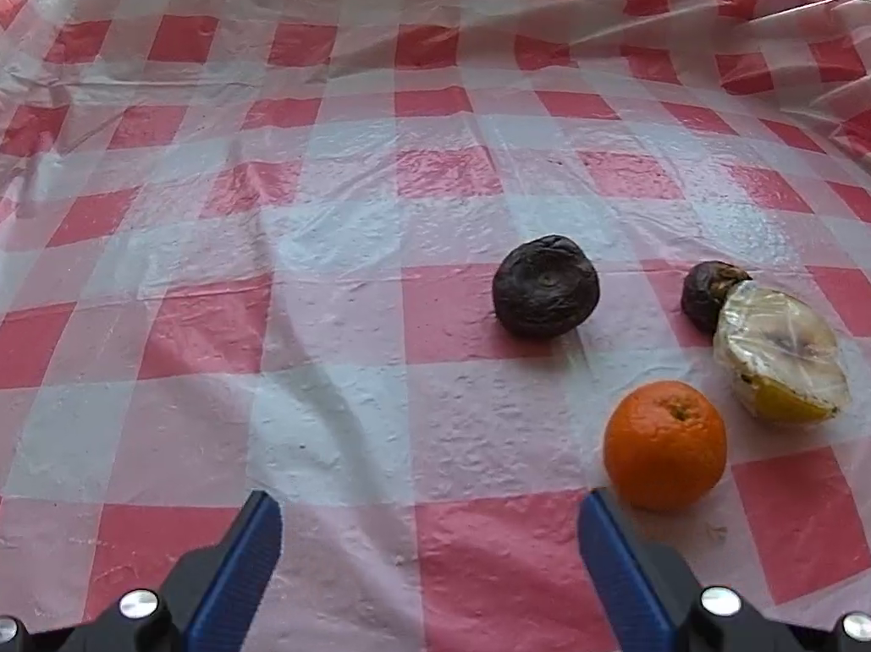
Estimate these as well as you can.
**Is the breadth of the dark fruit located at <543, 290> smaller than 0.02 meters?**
No

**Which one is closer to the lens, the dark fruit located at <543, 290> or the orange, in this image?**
The orange

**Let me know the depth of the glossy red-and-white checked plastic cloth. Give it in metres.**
Approximately 0.263 meters

